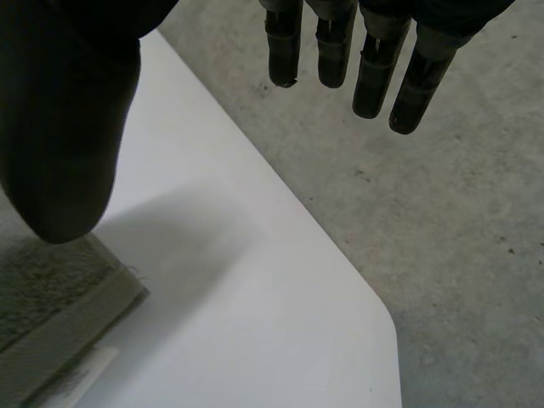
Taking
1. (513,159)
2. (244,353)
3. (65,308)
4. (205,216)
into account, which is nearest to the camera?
(65,308)

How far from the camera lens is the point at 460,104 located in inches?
18.32

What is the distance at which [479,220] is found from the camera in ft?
1.640

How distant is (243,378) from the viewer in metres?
0.244

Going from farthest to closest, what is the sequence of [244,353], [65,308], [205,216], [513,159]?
[513,159] > [205,216] > [244,353] > [65,308]

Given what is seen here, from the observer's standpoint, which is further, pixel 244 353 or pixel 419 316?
pixel 419 316

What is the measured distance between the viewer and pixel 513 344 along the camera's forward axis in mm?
536

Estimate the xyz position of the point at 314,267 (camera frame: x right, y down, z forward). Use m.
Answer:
(0.061, 0.089, 0.453)

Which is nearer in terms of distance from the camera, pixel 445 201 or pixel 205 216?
pixel 205 216

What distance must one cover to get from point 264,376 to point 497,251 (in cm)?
43.1

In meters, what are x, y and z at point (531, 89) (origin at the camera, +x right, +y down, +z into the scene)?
(0.346, -0.147, 0.437)

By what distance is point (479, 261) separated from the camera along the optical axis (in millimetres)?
516

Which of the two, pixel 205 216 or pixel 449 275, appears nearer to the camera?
pixel 205 216

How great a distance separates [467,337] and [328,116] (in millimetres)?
434

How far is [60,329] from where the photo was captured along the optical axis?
16.9 cm

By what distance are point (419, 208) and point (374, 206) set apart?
0.222ft

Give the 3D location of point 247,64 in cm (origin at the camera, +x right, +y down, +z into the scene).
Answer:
(-3.4, -22.1, 53.8)

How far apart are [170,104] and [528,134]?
483 millimetres

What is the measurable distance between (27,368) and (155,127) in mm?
273

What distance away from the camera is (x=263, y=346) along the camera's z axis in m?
0.281

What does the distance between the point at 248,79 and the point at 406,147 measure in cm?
27.1

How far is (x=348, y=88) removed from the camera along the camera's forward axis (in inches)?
19.80

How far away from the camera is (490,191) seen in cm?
48.5
